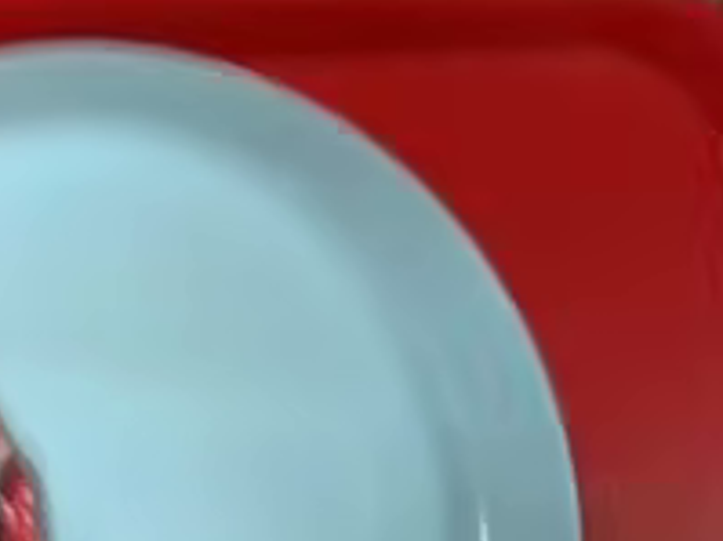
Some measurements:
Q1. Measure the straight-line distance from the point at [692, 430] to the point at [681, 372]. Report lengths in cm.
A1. 1.3 cm.

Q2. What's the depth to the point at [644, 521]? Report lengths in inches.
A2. 11.0 in.

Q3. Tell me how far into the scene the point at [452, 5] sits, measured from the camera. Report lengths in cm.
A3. 28.0 cm.

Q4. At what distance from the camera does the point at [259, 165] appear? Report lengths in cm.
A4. 24.6 cm.

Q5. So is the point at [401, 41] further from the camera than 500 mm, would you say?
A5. Nope.

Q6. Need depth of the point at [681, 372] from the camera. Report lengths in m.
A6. 0.292 m.

